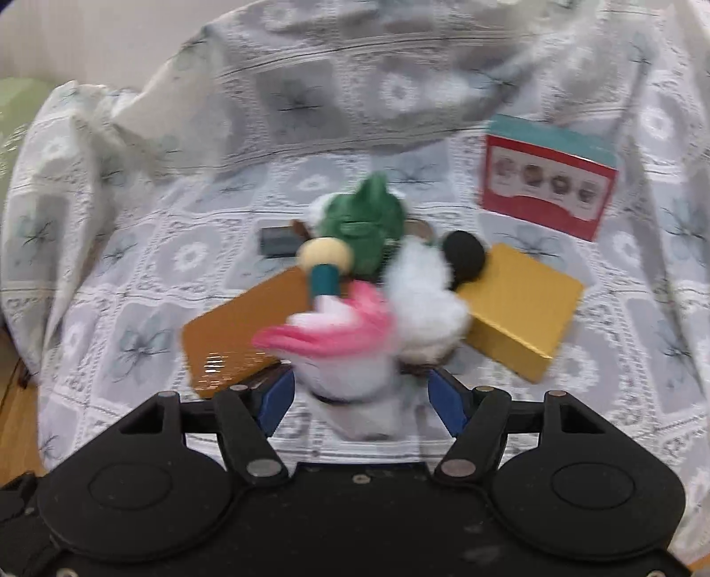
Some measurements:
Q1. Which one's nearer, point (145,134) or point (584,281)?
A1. point (584,281)

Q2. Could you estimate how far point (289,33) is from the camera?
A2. 293 millimeters

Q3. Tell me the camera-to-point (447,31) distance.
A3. 277 millimeters

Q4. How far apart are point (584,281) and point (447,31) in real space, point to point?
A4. 304 millimeters

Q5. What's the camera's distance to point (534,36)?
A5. 271 millimeters

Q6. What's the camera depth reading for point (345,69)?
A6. 325 millimeters

